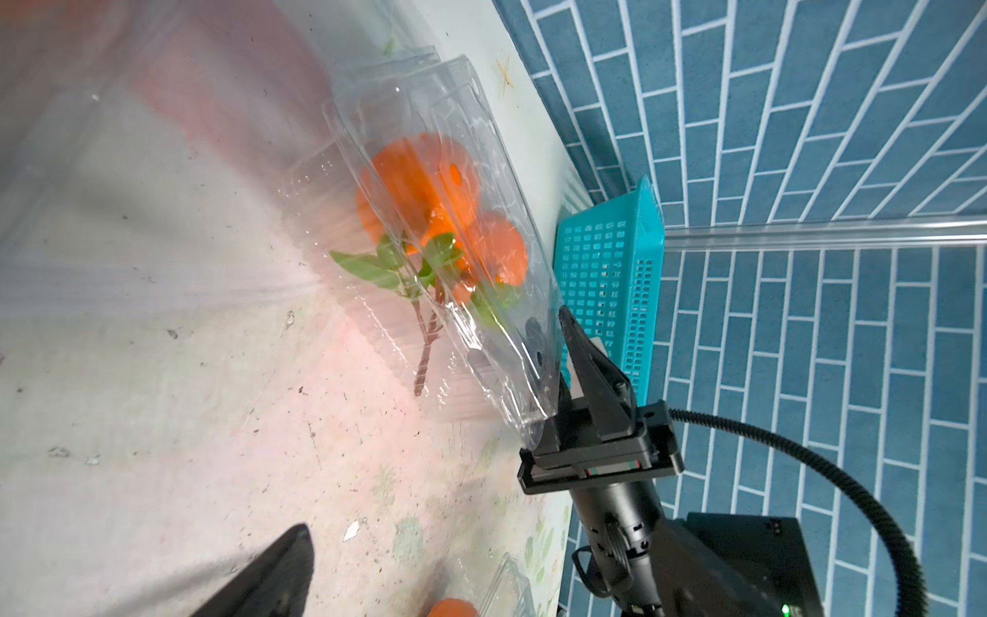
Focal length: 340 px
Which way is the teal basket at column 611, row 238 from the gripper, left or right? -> right
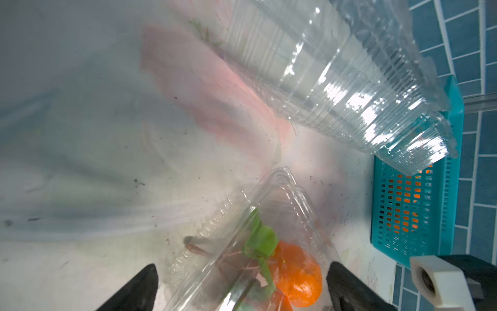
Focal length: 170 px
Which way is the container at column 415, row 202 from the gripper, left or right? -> right
